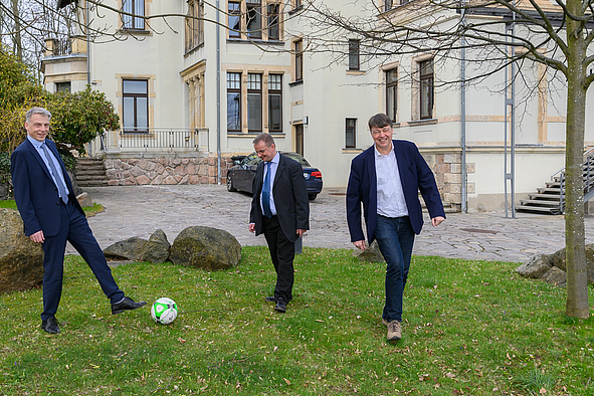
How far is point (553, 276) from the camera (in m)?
6.881
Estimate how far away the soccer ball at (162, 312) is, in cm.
535.9
